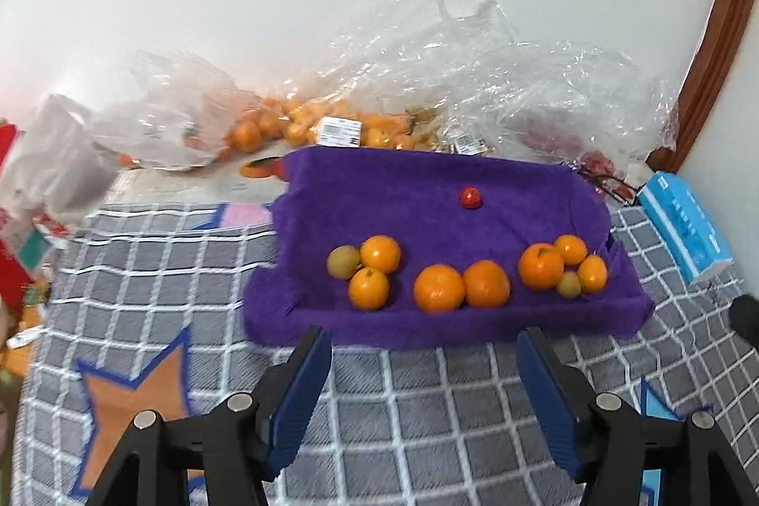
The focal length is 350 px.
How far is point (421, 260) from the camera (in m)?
0.320
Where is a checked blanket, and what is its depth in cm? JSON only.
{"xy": [430, 446], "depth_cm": 21.3}
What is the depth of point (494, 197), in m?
0.402
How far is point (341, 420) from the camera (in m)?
0.214
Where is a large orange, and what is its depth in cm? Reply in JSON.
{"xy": [540, 267], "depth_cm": 29.9}
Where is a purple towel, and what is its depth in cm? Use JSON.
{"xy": [407, 202], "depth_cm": 37.0}
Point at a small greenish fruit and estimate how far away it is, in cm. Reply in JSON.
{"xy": [570, 284], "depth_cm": 30.8}
